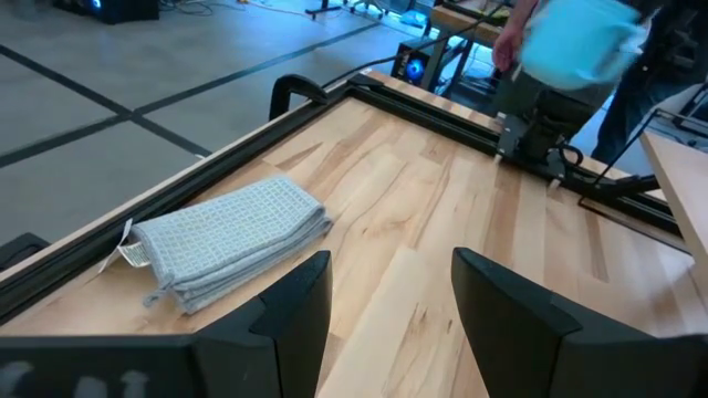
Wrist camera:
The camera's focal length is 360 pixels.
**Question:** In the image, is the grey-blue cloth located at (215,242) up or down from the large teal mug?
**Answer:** down

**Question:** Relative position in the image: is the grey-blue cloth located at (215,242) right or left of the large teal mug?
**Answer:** left

